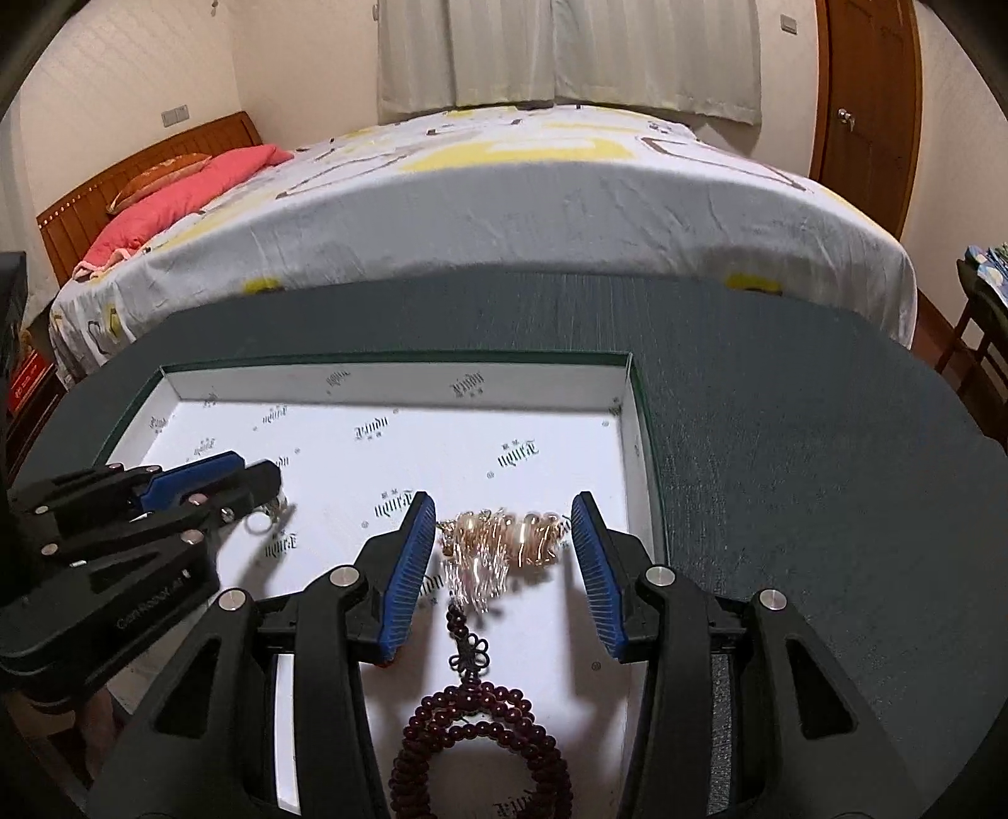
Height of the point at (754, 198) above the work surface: 8 cm
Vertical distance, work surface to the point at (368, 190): 9 cm
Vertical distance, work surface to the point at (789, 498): 0 cm
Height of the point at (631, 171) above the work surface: 9 cm
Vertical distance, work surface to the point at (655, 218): 5 cm
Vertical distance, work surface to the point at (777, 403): 0 cm
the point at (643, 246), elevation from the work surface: 2 cm
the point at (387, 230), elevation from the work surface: 4 cm
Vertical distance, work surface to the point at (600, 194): 7 cm
